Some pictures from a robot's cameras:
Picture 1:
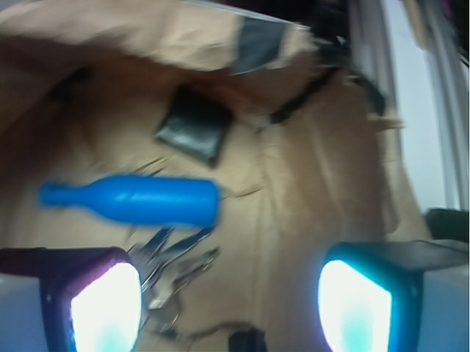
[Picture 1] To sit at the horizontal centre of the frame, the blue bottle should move right.
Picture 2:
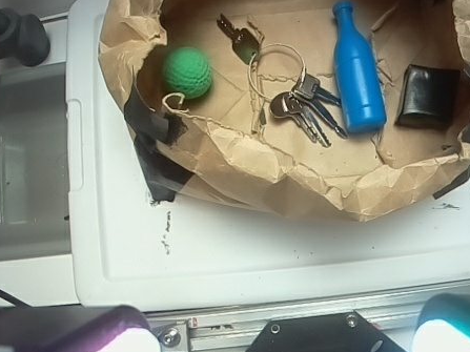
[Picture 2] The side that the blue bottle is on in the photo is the right.
